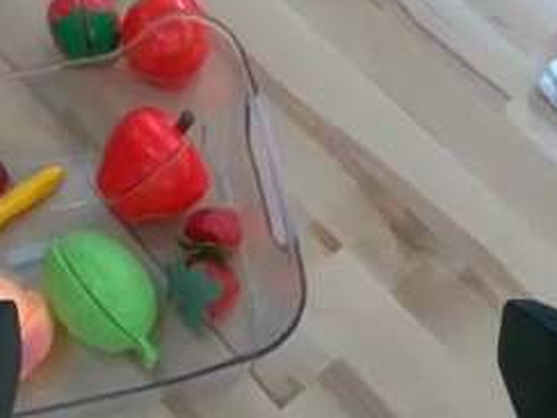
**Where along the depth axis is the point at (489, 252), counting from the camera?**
42.7 cm

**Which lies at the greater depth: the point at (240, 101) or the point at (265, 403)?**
The point at (240, 101)

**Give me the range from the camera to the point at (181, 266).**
38.9 cm

